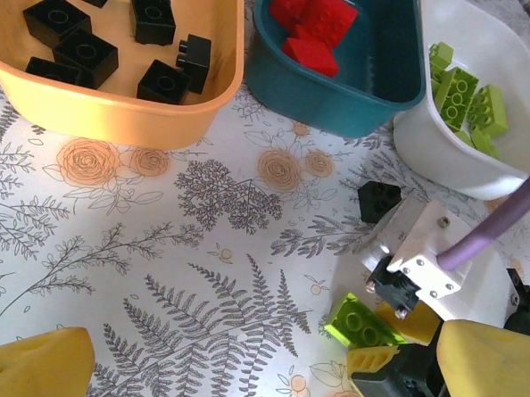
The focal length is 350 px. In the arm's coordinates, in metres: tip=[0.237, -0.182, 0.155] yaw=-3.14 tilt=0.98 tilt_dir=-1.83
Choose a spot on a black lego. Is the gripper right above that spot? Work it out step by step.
Black lego: at (379, 200)
Going straight down, the gripper lands at: (181, 370)
Error right in the image ≈ 0.149 m
Error up in the image ≈ 0.132 m
Image right, in the arm's axes = (cos(yaw), sin(yaw)) = (cos(-3.14), sin(-3.14)) = (-1.000, -0.002)
Image up, in the arm's axes = (-sin(yaw), cos(yaw)) = (0.002, -1.000)
Move = error right · image right + error up · image up = 0.149 · (-1.000, -0.002) + 0.132 · (0.002, -1.000) = (-0.149, -0.132) m
Target = tip + move = (0.237, -0.182) + (-0.149, -0.132) = (0.088, -0.314) m
Length of the move = √((-0.149)² + (-0.132)²) = 0.199 m
Lined up (within 0.02 m)? 0.199 ≥ 0.02, so no
